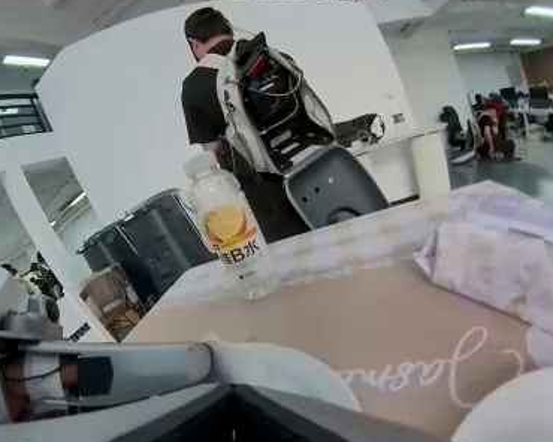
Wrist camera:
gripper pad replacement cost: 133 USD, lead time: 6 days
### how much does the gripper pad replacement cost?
133 USD

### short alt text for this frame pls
A person with an open backpack full of electronics stands facing away in an office-like room.

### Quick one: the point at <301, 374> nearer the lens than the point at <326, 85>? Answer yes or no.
yes

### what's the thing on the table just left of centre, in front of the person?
a clear plastic bottle with an orange label

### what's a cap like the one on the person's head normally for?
It's worn on the head, usually to keep the sun out of the eyes.

